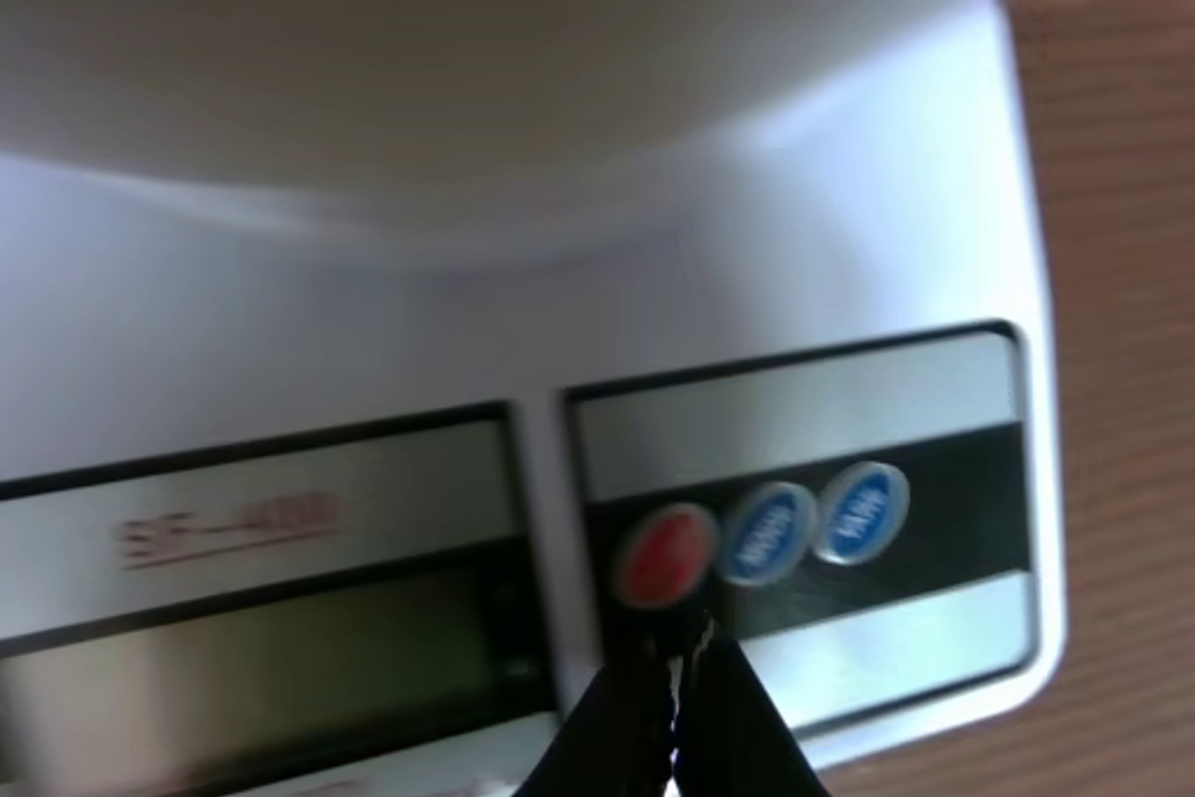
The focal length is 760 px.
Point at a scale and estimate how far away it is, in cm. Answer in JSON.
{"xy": [369, 455], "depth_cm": 8.9}
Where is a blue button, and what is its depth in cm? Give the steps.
Position in the image: (864, 499)
Opposite edges: (856, 563), (870, 462)
Span in the image = √((870 − 856)² + (563 − 462)²) = 102 px
Actual span ≈ 1.5 cm
Depth = focal length × actual span ÷ span in the image = 760 × 1.5 ÷ 102 = 11.2 cm
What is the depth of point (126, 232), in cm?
8.4
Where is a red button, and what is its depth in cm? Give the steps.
Position in the image: (668, 547)
Opposite edges: (639, 608), (691, 505)
Span in the image = √((691 − 639)² + (608 − 505)²) = 115 px
Actual span ≈ 1.5 cm
Depth = focal length × actual span ÷ span in the image = 760 × 1.5 ÷ 115 = 9.9 cm
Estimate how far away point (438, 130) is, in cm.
9.5
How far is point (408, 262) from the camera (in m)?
0.090
